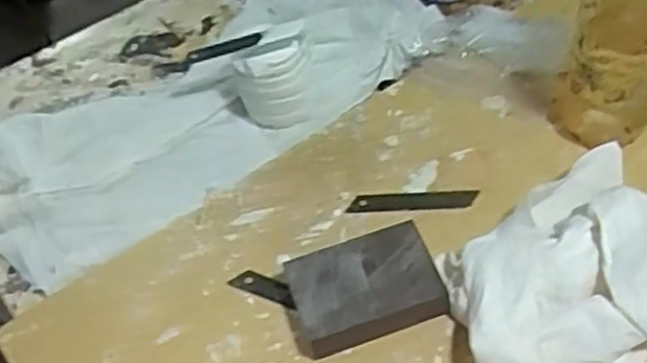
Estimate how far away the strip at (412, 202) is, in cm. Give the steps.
Edge pixels: (350, 204), (475, 199)
Actual size ~ 9.7 cm
Apparent size = sqrt((475 - 350)**2 + (204 - 199)**2) = 125 px
Focal length ~ 730 px
Distance from the camera = focal length * actual size / apparent size = 730 * 9.7 / 125 = 56.6 cm
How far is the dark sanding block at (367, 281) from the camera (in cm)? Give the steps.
Edge pixels: (295, 317), (436, 266)
Actual size ~ 10.4 cm
Apparent size = sqrt((436 - 295)**2 + (317 - 266)**2) = 150 px
Distance from the camera = focal length * actual size / apparent size = 730 * 10.4 / 150 = 50.6 cm
